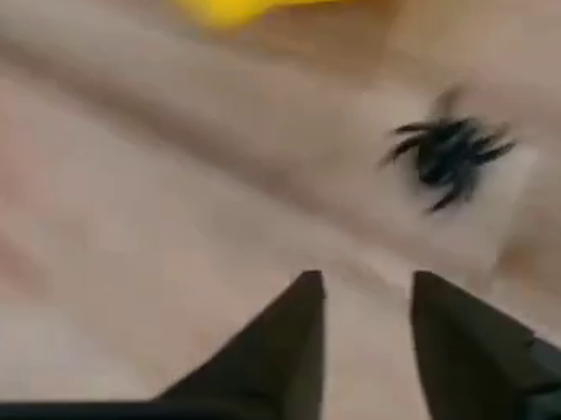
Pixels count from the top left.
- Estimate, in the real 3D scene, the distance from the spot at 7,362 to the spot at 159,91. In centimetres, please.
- 20.0 centimetres
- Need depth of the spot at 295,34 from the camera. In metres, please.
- 0.166 metres
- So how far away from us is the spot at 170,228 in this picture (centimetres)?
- 21.4 centimetres
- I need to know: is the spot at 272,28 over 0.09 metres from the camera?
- yes
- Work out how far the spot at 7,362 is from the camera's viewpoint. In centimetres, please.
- 31.0 centimetres
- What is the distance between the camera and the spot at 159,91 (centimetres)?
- 20.6 centimetres
